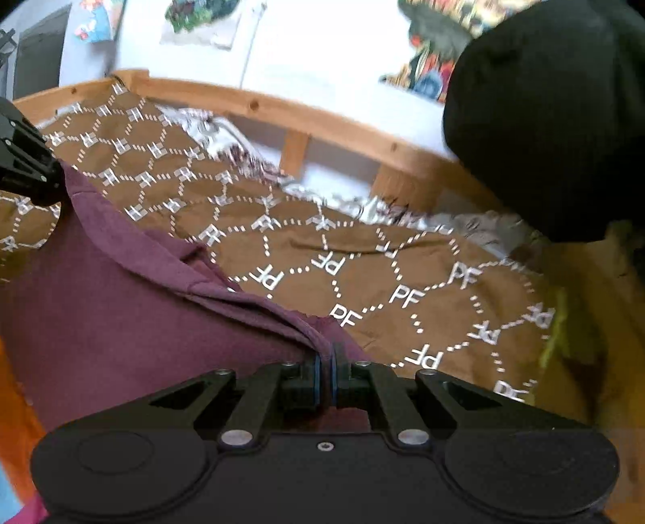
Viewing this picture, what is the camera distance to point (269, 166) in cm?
53.9

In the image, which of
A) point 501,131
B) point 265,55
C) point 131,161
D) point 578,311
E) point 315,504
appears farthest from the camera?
point 265,55

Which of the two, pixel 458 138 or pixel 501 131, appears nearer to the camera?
pixel 501 131

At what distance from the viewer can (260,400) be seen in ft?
0.237

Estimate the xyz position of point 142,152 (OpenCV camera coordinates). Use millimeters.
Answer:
(-332, -226, 437)

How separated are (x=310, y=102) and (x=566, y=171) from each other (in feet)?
1.630

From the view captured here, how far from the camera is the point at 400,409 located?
0.068m

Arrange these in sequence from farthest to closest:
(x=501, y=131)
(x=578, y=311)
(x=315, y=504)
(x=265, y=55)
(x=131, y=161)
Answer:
(x=265, y=55) > (x=131, y=161) > (x=578, y=311) > (x=501, y=131) > (x=315, y=504)

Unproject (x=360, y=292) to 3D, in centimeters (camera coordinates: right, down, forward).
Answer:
(3.9, 1.6, 34.3)

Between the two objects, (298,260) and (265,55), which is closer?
(298,260)

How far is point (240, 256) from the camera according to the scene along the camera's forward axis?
359mm

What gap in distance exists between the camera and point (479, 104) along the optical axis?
0.735 ft

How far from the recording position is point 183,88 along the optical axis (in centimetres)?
52.2

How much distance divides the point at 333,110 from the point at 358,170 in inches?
5.31

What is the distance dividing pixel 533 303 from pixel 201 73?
2.579 ft

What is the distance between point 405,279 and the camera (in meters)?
0.342

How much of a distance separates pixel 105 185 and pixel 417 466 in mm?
553

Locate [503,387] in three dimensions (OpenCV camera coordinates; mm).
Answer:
(169, 105, 239)

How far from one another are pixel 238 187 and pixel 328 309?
25.8cm

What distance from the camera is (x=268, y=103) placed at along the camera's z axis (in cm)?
50.3

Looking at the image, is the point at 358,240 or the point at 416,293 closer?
the point at 416,293

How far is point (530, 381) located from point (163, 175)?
586 mm

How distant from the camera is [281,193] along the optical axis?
44.8 centimetres
